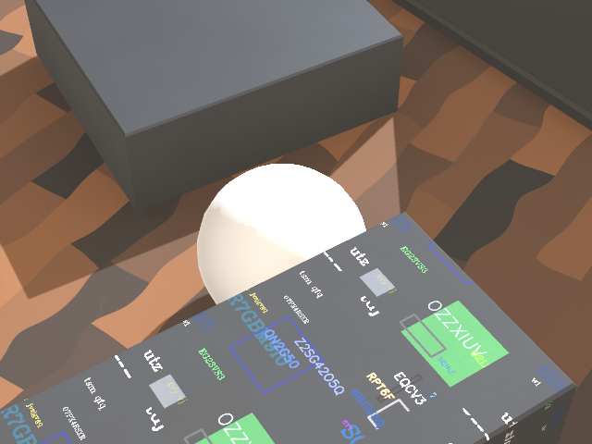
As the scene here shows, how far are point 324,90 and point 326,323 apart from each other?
0.180 meters

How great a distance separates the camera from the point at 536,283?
0.384 meters

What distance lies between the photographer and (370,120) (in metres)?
0.442

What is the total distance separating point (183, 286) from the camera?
38.4 centimetres

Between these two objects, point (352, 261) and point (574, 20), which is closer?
point (352, 261)

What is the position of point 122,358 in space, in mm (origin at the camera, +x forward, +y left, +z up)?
(246, 40, -31)

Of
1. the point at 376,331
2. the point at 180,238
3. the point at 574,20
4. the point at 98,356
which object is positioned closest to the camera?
the point at 376,331

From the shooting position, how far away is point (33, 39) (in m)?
0.467

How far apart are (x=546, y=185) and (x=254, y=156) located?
114 millimetres

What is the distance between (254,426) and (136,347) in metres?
0.035

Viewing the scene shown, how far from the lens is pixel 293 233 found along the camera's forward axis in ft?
1.084

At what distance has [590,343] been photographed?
366mm

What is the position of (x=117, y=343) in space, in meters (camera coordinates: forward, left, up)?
(0.367, 0.061, -0.041)

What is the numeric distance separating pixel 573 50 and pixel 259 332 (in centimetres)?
26.6

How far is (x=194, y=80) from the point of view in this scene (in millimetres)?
400

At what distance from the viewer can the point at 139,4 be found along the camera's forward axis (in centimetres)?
43.3

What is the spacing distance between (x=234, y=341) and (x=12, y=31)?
28.6 cm

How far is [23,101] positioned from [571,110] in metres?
0.227

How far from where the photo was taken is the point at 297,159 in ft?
1.406

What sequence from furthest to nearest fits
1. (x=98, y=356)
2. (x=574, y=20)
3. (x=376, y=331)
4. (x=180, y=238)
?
1. (x=574, y=20)
2. (x=180, y=238)
3. (x=98, y=356)
4. (x=376, y=331)

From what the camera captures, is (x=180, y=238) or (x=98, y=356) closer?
(x=98, y=356)

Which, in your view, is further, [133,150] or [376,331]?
[133,150]

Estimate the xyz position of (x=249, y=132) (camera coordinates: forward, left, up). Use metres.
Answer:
(0.410, 0.018, 0.034)
